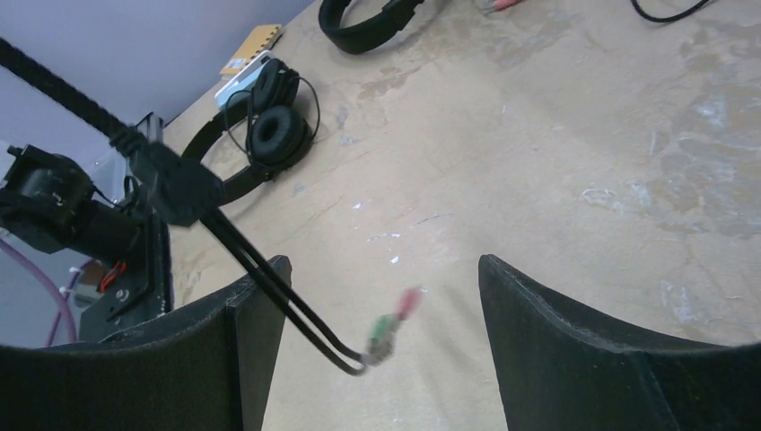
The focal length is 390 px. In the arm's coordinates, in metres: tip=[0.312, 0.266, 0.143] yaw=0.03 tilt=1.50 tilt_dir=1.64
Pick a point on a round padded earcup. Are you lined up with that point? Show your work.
Round padded earcup: pixel (275, 138)
Going straight down, the gripper lands at: (479, 349)
Error right in the image ≈ -0.169 m
Error up in the image ≈ 0.224 m
Image right, in the arm's axes = (cos(yaw), sin(yaw)) = (cos(0.03), sin(0.03)) = (1.000, 0.030)
Image up, in the arm's axes = (-sin(yaw), cos(yaw)) = (-0.030, 1.000)
Move = error right · image right + error up · image up = -0.169 · (1.000, 0.030) + 0.224 · (-0.030, 1.000) = (-0.176, 0.219) m
New position = tip + move = (0.312, 0.266) + (-0.176, 0.219) = (0.136, 0.485) m
Distance to move = √((-0.176)² + 0.219²) = 0.281 m
Lined up (within 0.02 m)? 0.281 ≥ 0.02, so no
